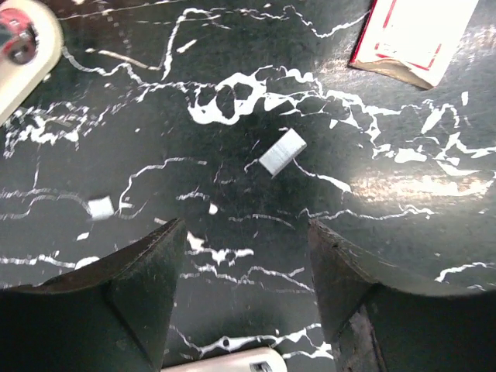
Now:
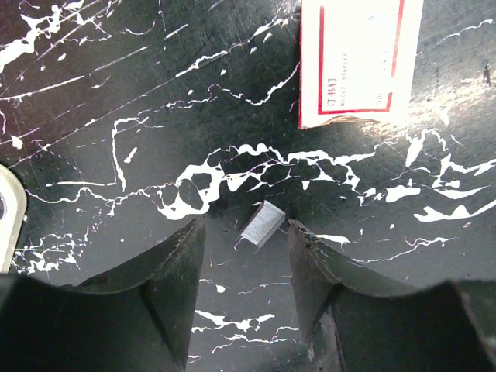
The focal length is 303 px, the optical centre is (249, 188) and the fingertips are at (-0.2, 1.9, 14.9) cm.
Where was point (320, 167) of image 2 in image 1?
[351, 111]
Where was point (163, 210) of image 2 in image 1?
[192, 110]
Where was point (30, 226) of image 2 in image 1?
[47, 88]
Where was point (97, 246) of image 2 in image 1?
[108, 128]
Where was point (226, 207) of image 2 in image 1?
[254, 124]
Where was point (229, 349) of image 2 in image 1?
[194, 280]
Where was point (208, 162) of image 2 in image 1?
[255, 75]
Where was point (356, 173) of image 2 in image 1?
[378, 126]
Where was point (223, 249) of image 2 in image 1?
[233, 167]
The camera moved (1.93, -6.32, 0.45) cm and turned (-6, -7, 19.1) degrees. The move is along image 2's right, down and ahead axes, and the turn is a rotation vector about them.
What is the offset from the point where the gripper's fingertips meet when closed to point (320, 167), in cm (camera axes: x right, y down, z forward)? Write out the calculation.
Match in image 1: (351, 111)
Lens distortion: small
Without the rotation = (351, 111) rotated by (6, 7, -19.1) degrees = (359, 34)
Shift in y = 34 − 167 = -133 px
Pixels from centre = 34 − 188 = -154 px
Depth = (focal length × move down − pixels from centre × move ahead) / shift = (303 × (-6.32) − (-154) × 0.45) / (-133) = (-1914.96 − (-69.3)) / (-133) = -1845.66 / (-133) = 13.9 cm
Right of the camera = (x − centre x) × depth / focal length = (320 − 249) × 13.9 / 303 = 3.3 cm
Down from the camera = (y − centre y) × depth / focal length = (167 − 188) × 13.9 / 303 = -1.0 cm
From the fingertips = (right, down, depth) − fingertips = (3.3, -1.0, 13.9) − (-0.2, 1.9, 14.9) = (3.5, -2.9, -1.0) cm
Is that point where the fingertips would close? no
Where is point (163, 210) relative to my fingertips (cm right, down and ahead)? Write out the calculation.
Match in image 1: (192, 110)
Lens distortion: small
Without the rotation = (192, 110) rotated by (6, 7, -19.1) degrees = (200, 95)
Shift in y = 95 − 210 = -115 px
Pixels from centre = 95 − 188 = -93 px
Depth = (focal length × move down − pixels from centre × move ahead) / shift = (303 × (-6.32) − (-93) × 0.45) / (-115) = (-1914.96 − (-41.85)) / (-115) = -1873.11 / (-115) = 16.3 cm
Right of the camera = (x − centre x) × depth / focal length = (163 − 249) × 16.3 / 303 = -4.6 cm
Down from the camera = (y − centre y) × depth / focal length = (210 − 188) × 16.3 / 303 = 1.2 cm
From the fingertips = (right, down, depth) − fingertips = (-4.6, 1.2, 16.3) − (-0.2, 1.9, 14.9) = (-4.4, -0.7, 1.4) cm
Is that point where the fingertips would close? maybe
